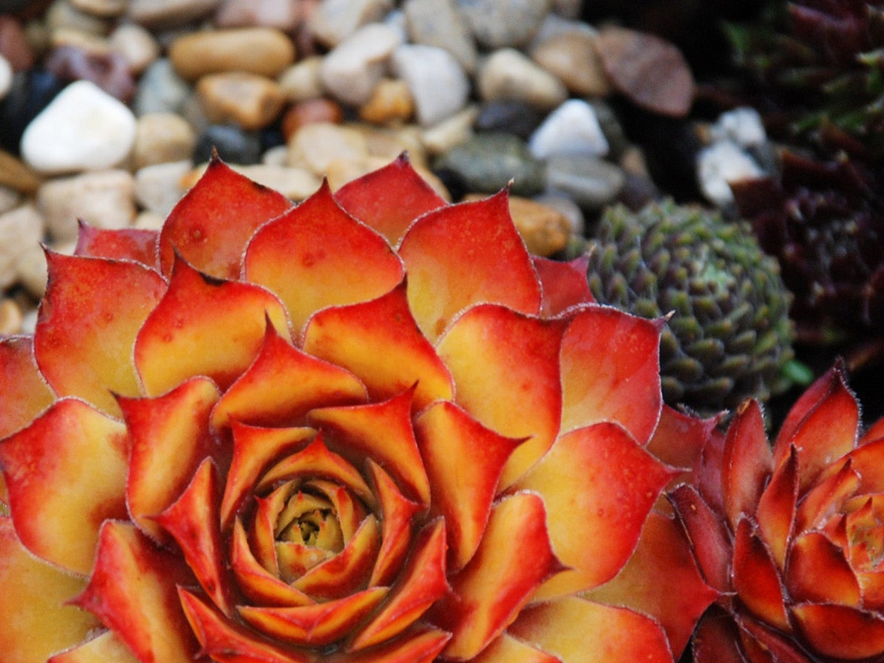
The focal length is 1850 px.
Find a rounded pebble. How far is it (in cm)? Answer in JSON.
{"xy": [79, 131], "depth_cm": 33.6}
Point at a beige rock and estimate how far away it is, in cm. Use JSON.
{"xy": [231, 52], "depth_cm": 34.0}
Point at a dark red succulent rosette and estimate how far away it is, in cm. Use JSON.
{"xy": [833, 249], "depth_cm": 31.5}
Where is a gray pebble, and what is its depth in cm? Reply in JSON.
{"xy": [493, 165], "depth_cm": 33.1}
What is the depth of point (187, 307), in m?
0.24
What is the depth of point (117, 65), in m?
0.34
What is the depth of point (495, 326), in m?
0.24
